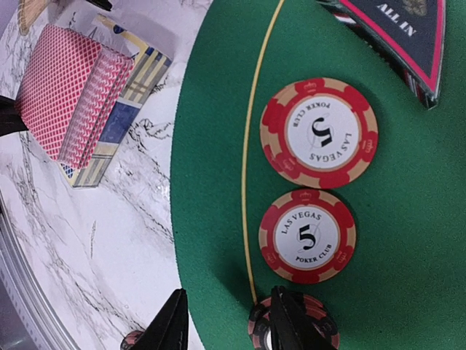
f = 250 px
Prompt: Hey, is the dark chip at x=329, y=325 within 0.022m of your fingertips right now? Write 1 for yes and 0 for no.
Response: 0

